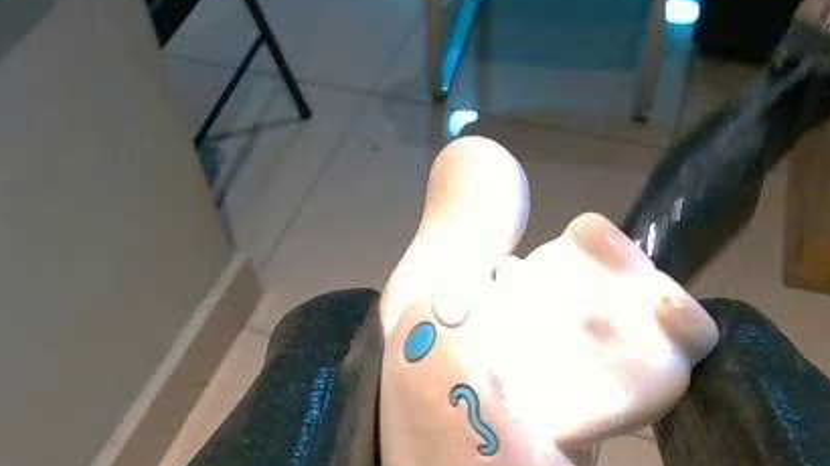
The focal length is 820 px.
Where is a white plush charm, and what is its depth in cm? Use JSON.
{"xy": [521, 361], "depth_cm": 8.2}
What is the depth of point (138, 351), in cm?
91.7
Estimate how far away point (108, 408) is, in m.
0.890
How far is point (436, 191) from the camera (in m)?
0.103
